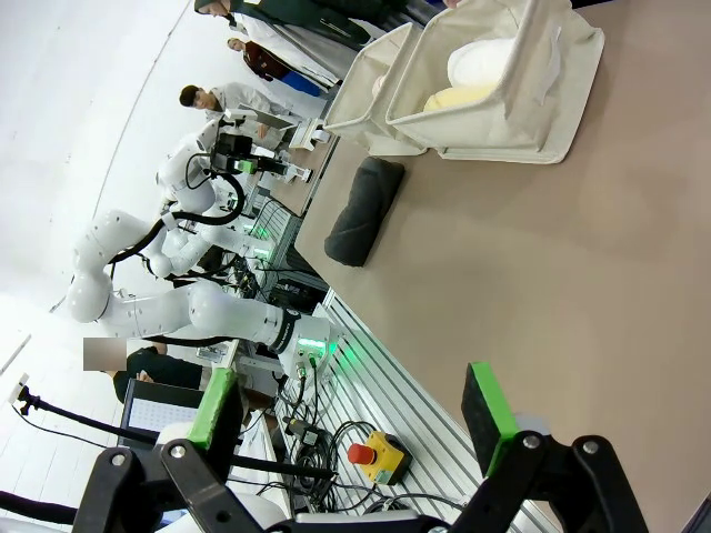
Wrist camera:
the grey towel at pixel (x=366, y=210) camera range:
72.9 cm.
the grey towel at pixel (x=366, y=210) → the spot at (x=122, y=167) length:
484.8 cm.
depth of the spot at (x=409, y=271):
63.2 cm.
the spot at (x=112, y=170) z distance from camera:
431.0 cm.
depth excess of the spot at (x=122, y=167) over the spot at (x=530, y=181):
390.7 cm.
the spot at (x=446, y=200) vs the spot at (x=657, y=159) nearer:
The spot at (x=657, y=159).
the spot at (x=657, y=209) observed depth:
29.4 cm.
